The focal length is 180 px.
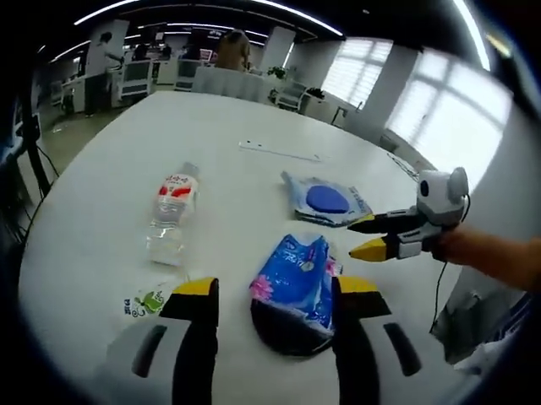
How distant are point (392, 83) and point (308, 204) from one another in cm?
313.6

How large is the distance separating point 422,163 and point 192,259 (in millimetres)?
2003

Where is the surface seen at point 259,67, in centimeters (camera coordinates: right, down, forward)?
(-48.3, -415.3, 442.2)

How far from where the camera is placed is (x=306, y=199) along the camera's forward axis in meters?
0.358

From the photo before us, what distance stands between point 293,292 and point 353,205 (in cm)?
29.5

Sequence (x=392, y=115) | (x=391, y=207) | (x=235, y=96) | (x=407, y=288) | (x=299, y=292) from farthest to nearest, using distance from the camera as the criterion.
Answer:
1. (x=392, y=115)
2. (x=235, y=96)
3. (x=391, y=207)
4. (x=407, y=288)
5. (x=299, y=292)

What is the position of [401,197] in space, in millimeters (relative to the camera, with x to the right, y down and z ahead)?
(538, -12, 625)

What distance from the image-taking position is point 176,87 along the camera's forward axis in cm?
205.7

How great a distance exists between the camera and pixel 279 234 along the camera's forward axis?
28.0 centimetres

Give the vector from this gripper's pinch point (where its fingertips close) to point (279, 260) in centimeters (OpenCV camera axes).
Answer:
(0.8, 2.5, 9.1)

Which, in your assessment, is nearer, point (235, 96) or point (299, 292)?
point (299, 292)

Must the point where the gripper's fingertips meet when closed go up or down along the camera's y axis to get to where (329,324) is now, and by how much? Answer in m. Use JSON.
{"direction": "down", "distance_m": 0.076}

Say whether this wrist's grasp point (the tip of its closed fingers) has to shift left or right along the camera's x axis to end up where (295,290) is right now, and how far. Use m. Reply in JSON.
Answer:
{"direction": "right", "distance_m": 0.024}

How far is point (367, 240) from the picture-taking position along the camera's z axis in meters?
0.341

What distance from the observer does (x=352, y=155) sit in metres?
0.750

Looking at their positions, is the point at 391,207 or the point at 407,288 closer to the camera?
the point at 407,288

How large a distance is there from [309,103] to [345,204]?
10.342 ft

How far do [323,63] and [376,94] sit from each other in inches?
92.40

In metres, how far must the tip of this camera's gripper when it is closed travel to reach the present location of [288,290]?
0.067

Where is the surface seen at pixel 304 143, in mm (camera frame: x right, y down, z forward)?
(108, -213, 630)

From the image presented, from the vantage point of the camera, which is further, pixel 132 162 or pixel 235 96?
pixel 235 96

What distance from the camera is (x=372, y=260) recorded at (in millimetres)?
194

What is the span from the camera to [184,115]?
508mm

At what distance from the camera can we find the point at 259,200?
0.323 meters

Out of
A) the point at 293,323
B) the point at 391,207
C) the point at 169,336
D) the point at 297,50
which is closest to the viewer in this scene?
the point at 169,336

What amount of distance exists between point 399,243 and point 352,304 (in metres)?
0.150

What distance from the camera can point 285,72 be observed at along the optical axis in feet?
9.674
